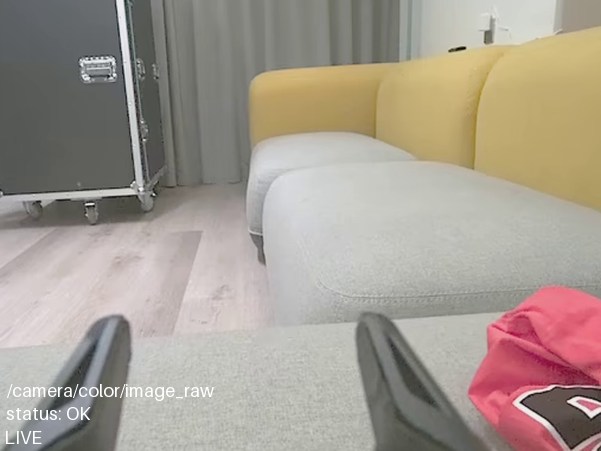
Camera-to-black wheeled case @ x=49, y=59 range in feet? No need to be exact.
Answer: 8 feet
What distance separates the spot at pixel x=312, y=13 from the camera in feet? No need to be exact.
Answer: 12 feet
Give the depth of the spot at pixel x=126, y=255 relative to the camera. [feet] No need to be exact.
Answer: 7 feet
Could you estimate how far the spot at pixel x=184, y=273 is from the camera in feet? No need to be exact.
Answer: 6 feet
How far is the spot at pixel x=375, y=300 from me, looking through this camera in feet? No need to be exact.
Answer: 2 feet
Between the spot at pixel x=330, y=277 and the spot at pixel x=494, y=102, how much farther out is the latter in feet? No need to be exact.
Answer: 3 feet
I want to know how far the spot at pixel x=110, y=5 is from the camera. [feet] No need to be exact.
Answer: 8 feet
